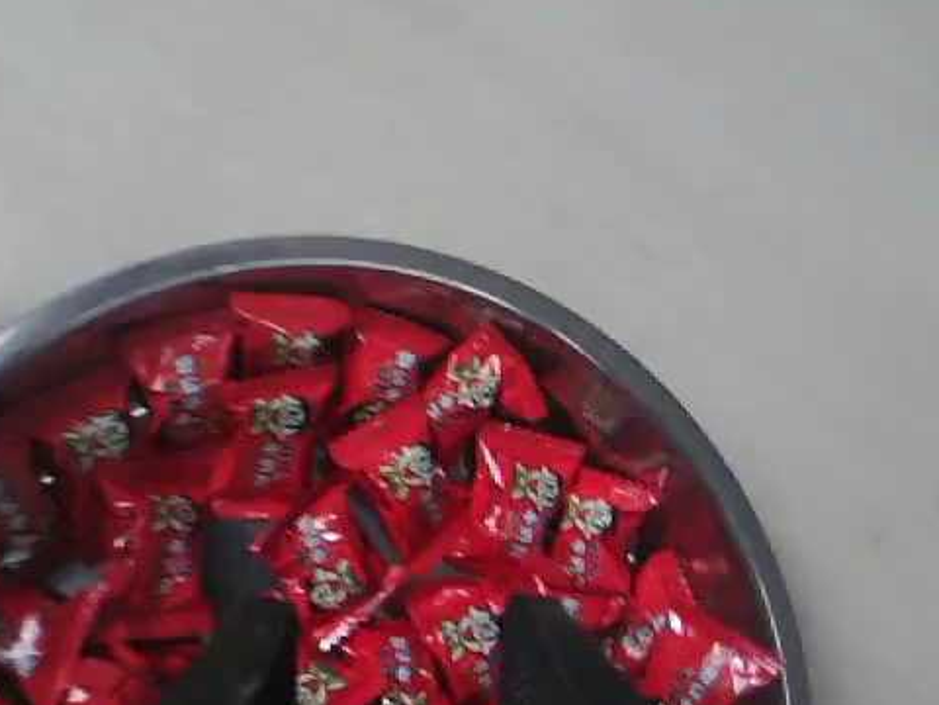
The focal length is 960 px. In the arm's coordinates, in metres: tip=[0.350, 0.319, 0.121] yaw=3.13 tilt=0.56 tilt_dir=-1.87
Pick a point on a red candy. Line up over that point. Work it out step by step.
Red candy: pixel (286, 329)
Where the gripper would land: (310, 624)
Error right in the image ≈ -0.009 m
Error up in the image ≈ 0.071 m
Image right, in the arm's axes = (cos(yaw), sin(yaw)) = (cos(3.13), sin(3.13)) = (-1.000, 0.012)
Image up, in the arm's axes = (-sin(yaw), cos(yaw)) = (-0.012, -1.000)
Move = error right × image right + error up × image up = -0.009 × (-1.000, 0.012) + 0.071 × (-0.012, -1.000) = (0.008, -0.071) m
Target = tip + move = (0.350, 0.319) + (0.008, -0.071) = (0.358, 0.248) m
Length of the move = √(0.008² + (-0.071)²) = 0.071 m
Lined up before the move (within 0.02 m)? 0.071 ≥ 0.02, so no
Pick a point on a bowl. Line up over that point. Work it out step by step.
Bowl: pixel (613, 404)
Where the gripper would land: (310, 624)
Error right in the image ≈ 0.076 m
Error up in the image ≈ 0.057 m
Image right, in the arm's axes = (cos(yaw), sin(yaw)) = (cos(3.13), sin(3.13)) = (-1.000, 0.012)
Image up, in the arm's axes = (-sin(yaw), cos(yaw)) = (-0.012, -1.000)
Move = error right × image right + error up × image up = 0.076 × (-1.000, 0.012) + 0.057 × (-0.012, -1.000) = (-0.077, -0.056) m
Target = tip + move = (0.350, 0.319) + (-0.077, -0.056) = (0.273, 0.263) m
Length of the move = √((-0.077)² + (-0.056)²) = 0.095 m
Lined up before the move (within 0.02 m)? 0.095 ≥ 0.02, so no
